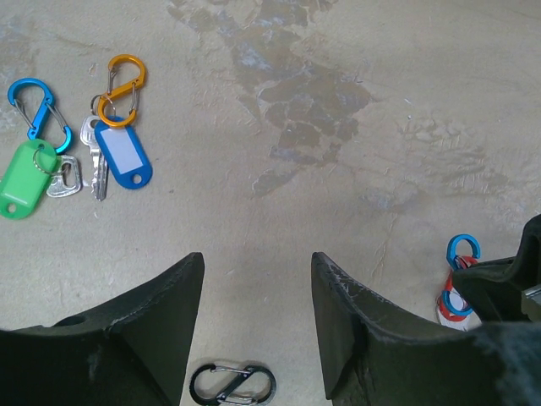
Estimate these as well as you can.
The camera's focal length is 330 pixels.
Can you tell me whether the blue-tagged key at (121,147) or the green tag is closer to the gripper's fingertips? Answer: the blue-tagged key
Tell me which way the orange clip should move sideways to be centred in the frame. Answer: right
For the gripper to distance itself from the slim silver key at (87,128), does it need to move left or right? Answer: right
Down or up in the picture: which way must the orange clip go to end up at the green tag? Answer: down
